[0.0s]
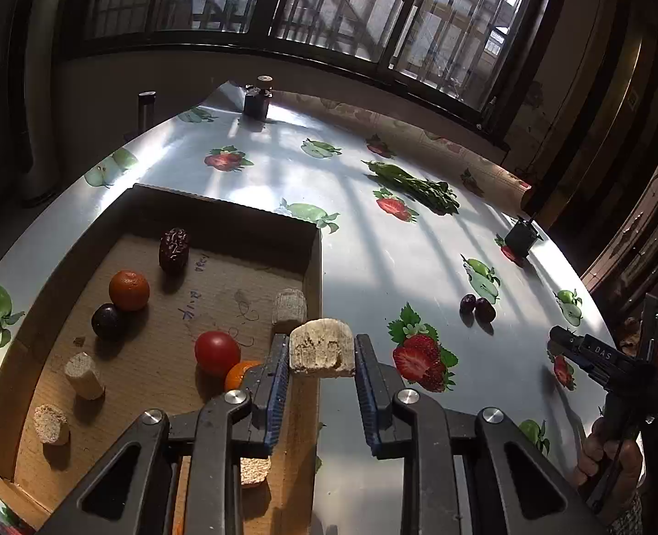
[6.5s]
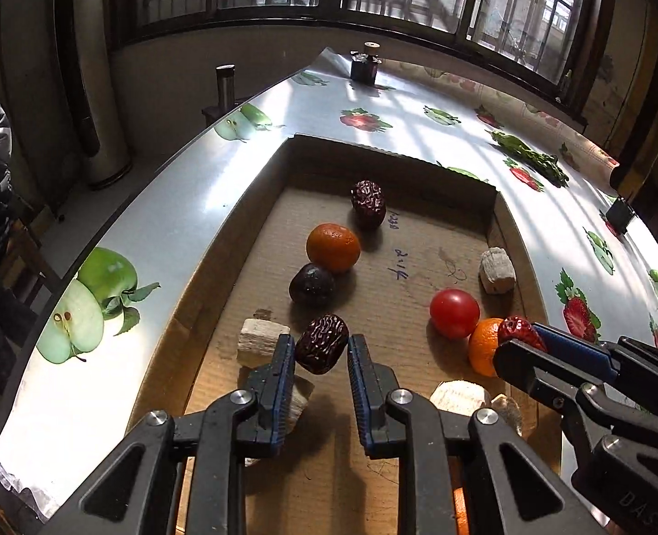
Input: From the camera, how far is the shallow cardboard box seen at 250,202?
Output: About 183mm.
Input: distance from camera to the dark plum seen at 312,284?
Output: Somewhere near 156mm.
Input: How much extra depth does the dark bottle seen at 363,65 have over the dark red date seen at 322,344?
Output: It's 370mm deeper.
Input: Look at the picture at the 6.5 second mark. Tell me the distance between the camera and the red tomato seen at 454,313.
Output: 149mm or so.
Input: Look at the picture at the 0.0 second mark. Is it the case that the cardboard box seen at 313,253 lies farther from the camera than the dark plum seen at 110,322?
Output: yep
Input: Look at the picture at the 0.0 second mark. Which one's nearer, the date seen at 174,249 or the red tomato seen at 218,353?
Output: The red tomato.
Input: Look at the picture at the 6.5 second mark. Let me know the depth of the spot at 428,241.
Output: Estimated at 217mm.
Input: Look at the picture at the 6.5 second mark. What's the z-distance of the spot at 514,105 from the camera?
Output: Roughly 496mm from the viewpoint.
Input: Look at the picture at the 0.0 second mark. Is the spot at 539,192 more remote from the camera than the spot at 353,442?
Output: yep
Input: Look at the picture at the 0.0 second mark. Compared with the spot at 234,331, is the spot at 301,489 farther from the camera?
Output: nope
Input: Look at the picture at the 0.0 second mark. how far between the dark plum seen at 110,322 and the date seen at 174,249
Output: Looks like 82mm.
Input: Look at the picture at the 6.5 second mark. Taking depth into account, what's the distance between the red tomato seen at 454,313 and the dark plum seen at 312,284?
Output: My estimate is 83mm.
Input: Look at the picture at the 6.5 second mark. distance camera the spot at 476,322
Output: That's 151mm.
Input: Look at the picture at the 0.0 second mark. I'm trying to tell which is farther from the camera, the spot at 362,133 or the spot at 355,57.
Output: The spot at 355,57 is further.
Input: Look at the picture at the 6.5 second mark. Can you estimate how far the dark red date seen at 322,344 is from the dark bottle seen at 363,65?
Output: approx 594mm
